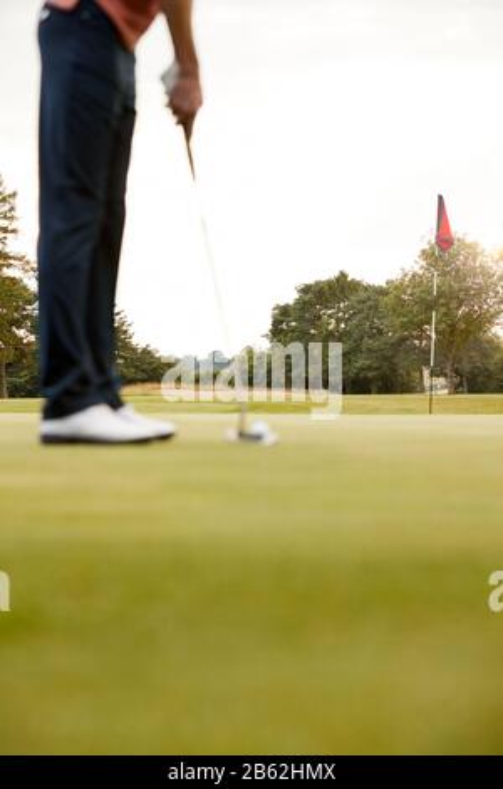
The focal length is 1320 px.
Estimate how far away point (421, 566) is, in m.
2.243
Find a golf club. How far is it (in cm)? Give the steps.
Location: (255, 427)
Endpoints: (171, 64), (252, 440)
Size in pixels = √((252 - 171)² + (440 - 64)²) = 385 px
Actual size ≈ 94.0 cm
Distance = focal length × actual size / size in pixels = 1320 × 94.0 / 385 = 322.3 cm
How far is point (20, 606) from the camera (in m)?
2.149
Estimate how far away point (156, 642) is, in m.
2.049
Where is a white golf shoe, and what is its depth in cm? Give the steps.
Location: (93, 428)
Endpoints: (41, 427), (151, 430)
Size in pixels = √((151 - 41)² + (430 - 427)²) = 110 px
Actual size ≈ 25.4 cm
Distance = focal length × actual size / size in pixels = 1320 × 25.4 / 110 = 304.8 cm
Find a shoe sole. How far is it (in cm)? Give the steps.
Location: (89, 440)
Endpoints: (41, 440), (151, 440)
Size in pixels = 151 - 41 = 110 px
Actual size ≈ 25.6 cm
Distance = focal length × actual size / size in pixels = 1320 × 25.6 / 110 = 307.2 cm
